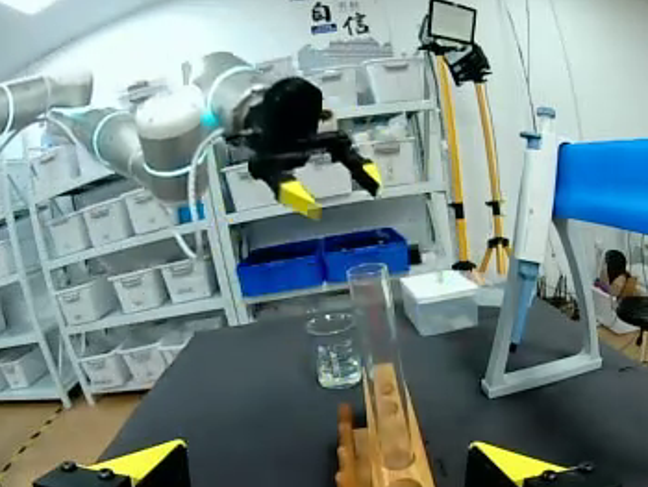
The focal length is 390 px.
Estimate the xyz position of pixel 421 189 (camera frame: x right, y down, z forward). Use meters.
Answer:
(0.474, -0.275, 1.883)

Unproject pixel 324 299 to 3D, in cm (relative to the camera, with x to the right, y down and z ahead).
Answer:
(0.5, 32.0, 224.6)

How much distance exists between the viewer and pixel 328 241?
2345 millimetres

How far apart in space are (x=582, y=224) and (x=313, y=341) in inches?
101.33

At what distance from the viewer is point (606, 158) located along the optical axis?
0.240 metres

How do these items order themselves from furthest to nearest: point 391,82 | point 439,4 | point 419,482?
point 391,82
point 439,4
point 419,482

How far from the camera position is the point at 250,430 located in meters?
0.407

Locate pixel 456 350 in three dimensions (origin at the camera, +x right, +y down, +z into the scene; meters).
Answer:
(0.187, 0.146, 0.511)

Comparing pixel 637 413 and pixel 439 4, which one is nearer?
pixel 637 413

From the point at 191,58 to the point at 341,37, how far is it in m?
0.965

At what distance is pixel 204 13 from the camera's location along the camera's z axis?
2232 mm

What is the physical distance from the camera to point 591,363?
0.376 meters

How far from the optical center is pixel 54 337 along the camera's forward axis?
7.486ft

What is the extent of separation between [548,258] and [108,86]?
3.282 metres

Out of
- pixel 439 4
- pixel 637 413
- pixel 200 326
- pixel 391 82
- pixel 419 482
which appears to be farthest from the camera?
pixel 200 326

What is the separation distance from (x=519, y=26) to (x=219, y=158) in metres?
2.222

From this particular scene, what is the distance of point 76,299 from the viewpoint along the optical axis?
6.375 feet

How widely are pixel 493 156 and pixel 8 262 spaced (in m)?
2.984

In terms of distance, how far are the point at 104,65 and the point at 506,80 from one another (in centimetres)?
274.7

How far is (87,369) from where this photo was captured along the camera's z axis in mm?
2005

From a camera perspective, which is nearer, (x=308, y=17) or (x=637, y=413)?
(x=637, y=413)

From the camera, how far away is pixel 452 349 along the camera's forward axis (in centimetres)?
52.3

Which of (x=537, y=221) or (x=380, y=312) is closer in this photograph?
(x=380, y=312)
